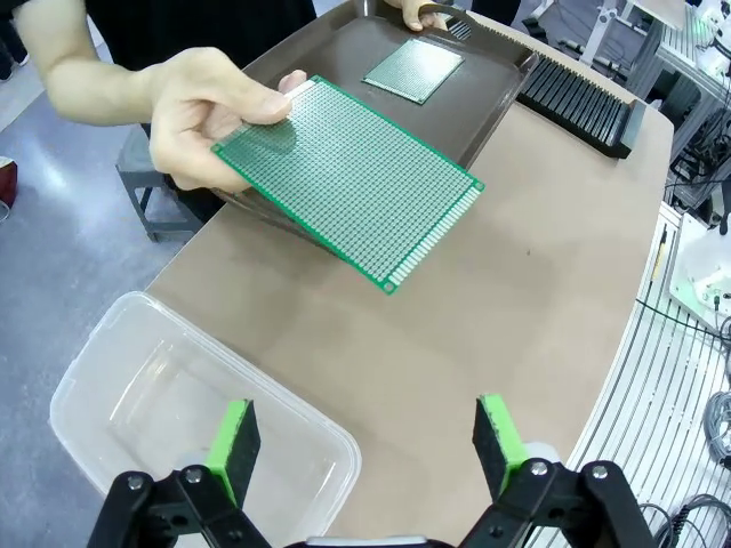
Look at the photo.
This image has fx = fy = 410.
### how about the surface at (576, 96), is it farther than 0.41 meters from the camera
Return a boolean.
True

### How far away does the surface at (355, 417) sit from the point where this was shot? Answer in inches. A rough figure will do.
I'd say 18 inches.

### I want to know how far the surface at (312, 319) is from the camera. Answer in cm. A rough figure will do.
Somewhere near 51 centimeters.

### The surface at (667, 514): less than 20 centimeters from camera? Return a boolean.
False

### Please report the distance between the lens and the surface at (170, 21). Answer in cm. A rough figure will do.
Around 44 centimeters.

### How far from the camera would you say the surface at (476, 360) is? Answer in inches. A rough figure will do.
Close to 19 inches.

